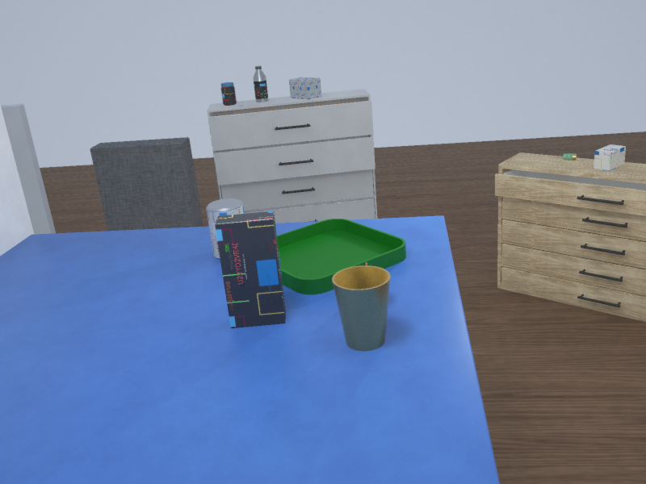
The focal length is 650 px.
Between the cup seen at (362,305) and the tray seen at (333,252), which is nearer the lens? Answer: That would be the cup.
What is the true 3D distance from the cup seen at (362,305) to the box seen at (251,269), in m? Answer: 0.200 metres or so.
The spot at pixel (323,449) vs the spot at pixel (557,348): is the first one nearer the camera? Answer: yes
